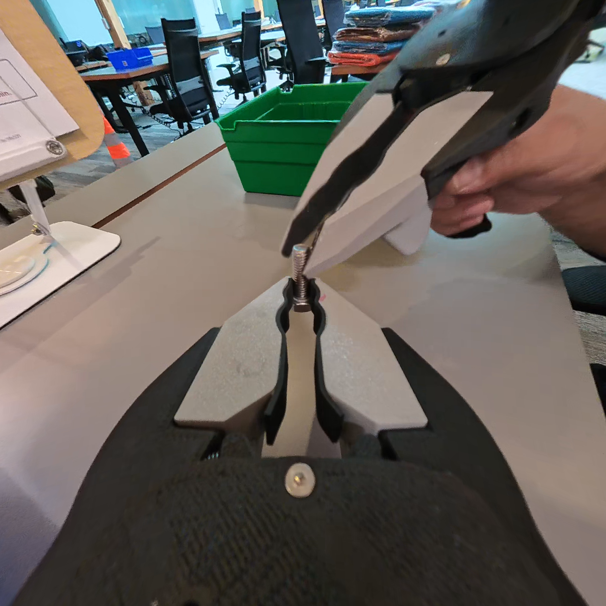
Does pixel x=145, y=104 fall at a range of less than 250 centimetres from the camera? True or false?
false
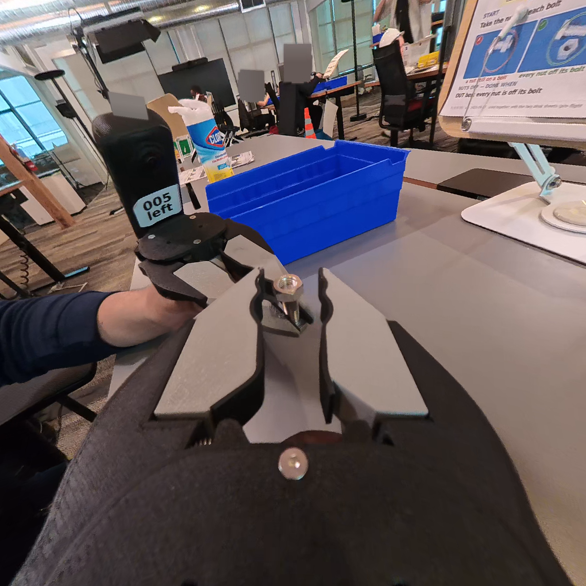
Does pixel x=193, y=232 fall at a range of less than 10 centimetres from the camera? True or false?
false
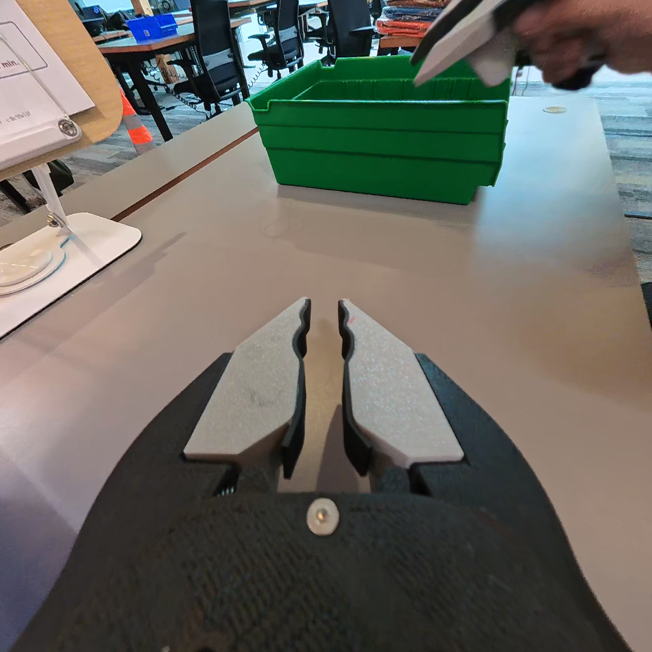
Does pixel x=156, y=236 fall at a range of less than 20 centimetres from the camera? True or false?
false
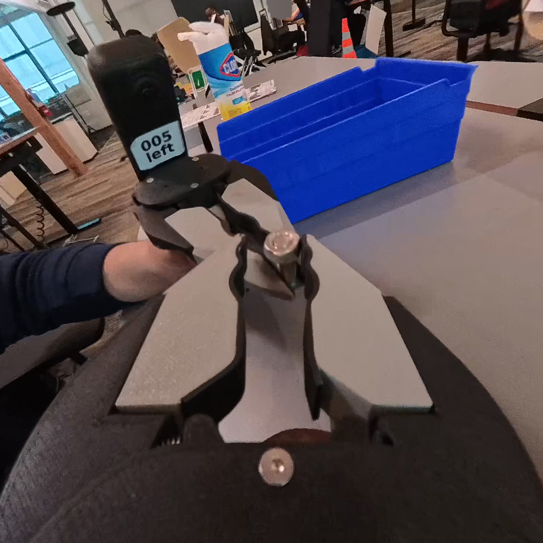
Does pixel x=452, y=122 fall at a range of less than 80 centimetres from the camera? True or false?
true
